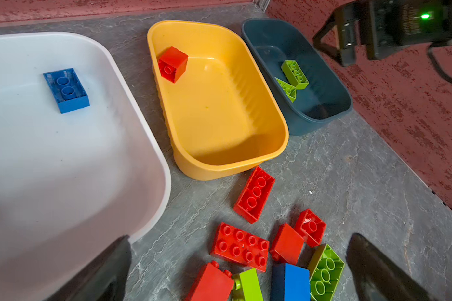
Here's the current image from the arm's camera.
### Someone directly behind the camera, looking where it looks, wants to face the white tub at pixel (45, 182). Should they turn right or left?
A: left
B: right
A

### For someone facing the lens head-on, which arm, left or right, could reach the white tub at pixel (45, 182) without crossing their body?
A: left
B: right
B

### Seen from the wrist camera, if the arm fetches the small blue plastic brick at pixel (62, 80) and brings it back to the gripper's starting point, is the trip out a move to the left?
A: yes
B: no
A

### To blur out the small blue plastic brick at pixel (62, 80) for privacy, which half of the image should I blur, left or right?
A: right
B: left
B

